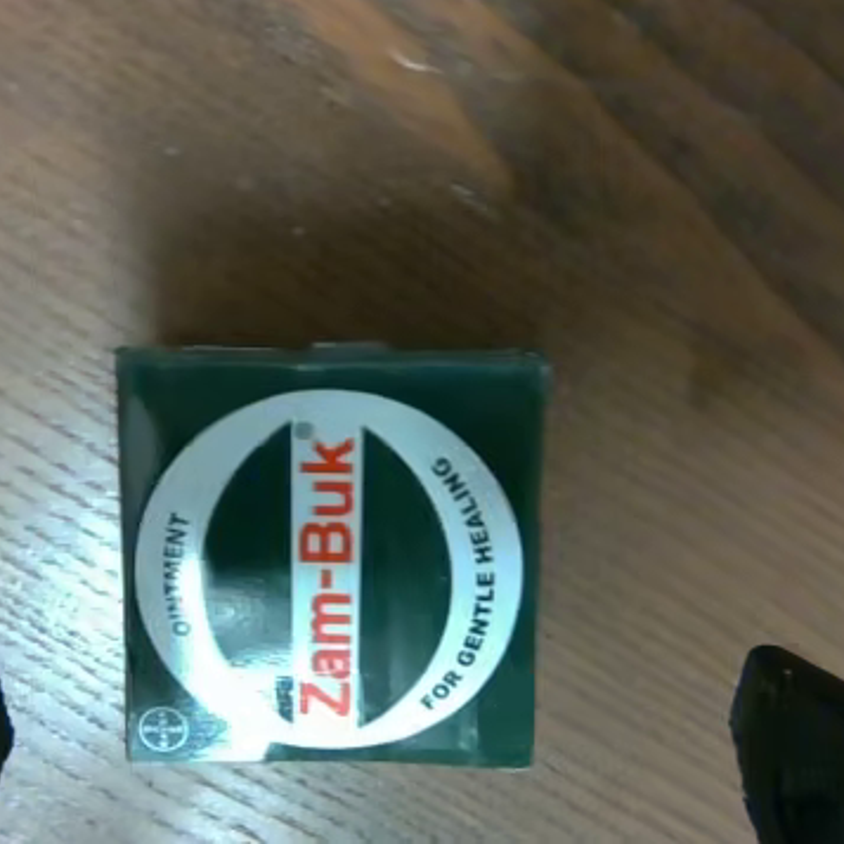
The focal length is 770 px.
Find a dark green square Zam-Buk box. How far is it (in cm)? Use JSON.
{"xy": [332, 464], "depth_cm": 10.9}
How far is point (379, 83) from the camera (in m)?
0.12
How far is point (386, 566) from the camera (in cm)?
11.1
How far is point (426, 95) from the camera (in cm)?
12.5
